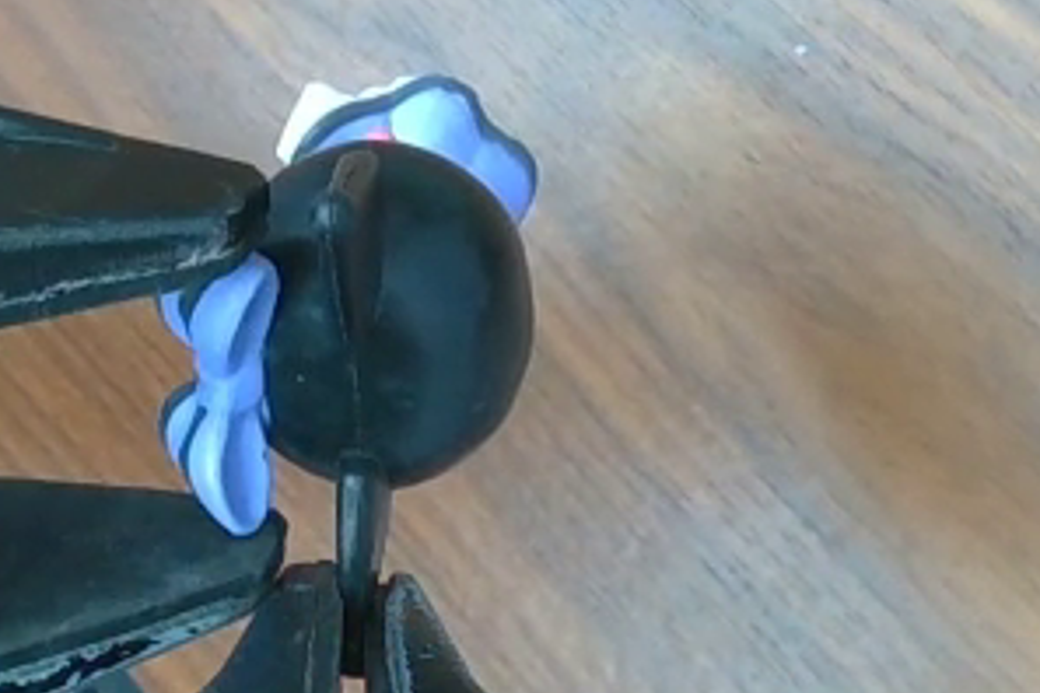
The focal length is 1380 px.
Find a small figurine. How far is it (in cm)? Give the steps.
Position in the image: (358, 344)
Endpoints: (162, 306), (530, 306)
Span in pixels = 530 − 162 = 368 px
Physical span ≈ 3.6 cm
Distance from the camera = focal length × physical span / span in pixels = 1380 × 3.6 / 368 = 13.5 cm
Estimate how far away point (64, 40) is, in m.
0.33
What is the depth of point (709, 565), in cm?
27.6
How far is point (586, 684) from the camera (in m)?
0.29
